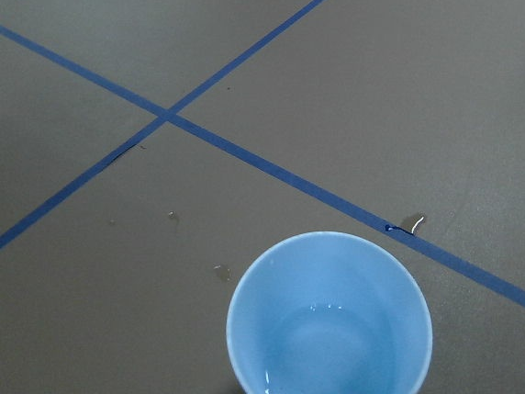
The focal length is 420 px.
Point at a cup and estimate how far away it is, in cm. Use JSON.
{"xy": [329, 316], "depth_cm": 22.5}
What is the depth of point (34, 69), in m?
0.414
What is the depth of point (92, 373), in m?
0.227
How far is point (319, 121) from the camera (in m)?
0.350
